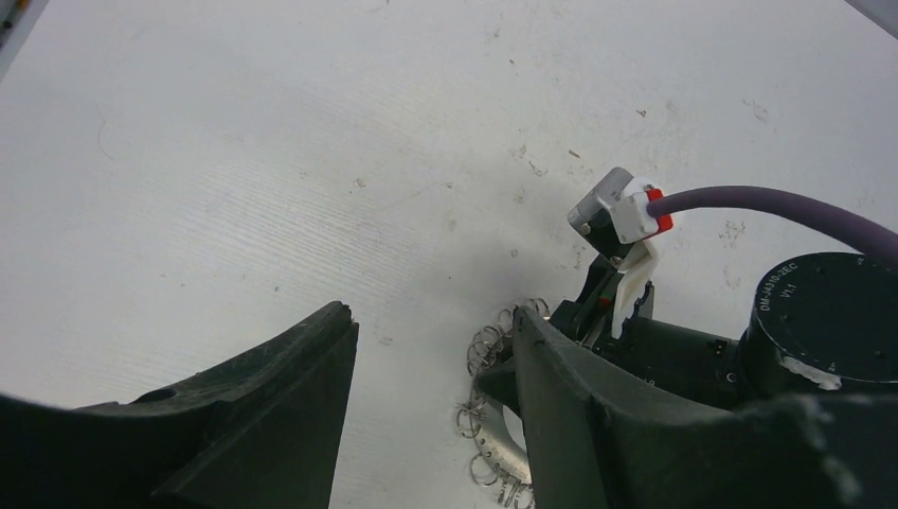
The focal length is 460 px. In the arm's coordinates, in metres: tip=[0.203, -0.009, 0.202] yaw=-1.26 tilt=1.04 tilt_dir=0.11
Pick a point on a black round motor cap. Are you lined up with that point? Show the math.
Black round motor cap: pixel (837, 323)
Going straight down, the gripper lands at: (354, 314)
Error right in the image ≈ 0.137 m
Error up in the image ≈ -0.003 m
Image right, in the arm's axes = (cos(yaw), sin(yaw)) = (cos(-1.26), sin(-1.26)) = (0.306, -0.952)
Image up, in the arm's axes = (-sin(yaw), cos(yaw)) = (0.952, 0.306)
Move = error right × image right + error up × image up = 0.137 × (0.306, -0.952) + (-0.003) × (0.952, 0.306) = (0.039, -0.131) m
Target = tip + move = (0.203, -0.009) + (0.039, -0.131) = (0.242, -0.140) m
Distance to move = √(0.039² + (-0.131)²) = 0.137 m
Lined up (within 0.02 m)? 0.137 ≥ 0.02, so no
